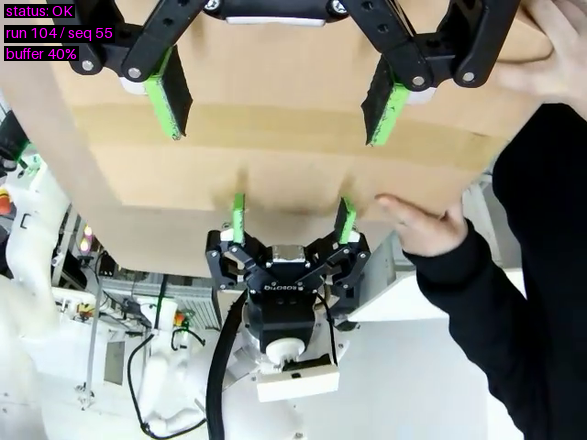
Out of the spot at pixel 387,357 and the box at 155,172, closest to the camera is the box at 155,172.
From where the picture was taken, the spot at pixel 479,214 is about 5.5ft away.
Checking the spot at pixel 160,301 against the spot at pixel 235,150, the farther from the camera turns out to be the spot at pixel 160,301.
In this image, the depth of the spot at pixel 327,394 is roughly 9.7ft.
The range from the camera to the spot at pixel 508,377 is 1.1ft.
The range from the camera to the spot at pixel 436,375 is 6.1ft.
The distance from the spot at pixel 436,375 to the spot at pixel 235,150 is 7.2ft.
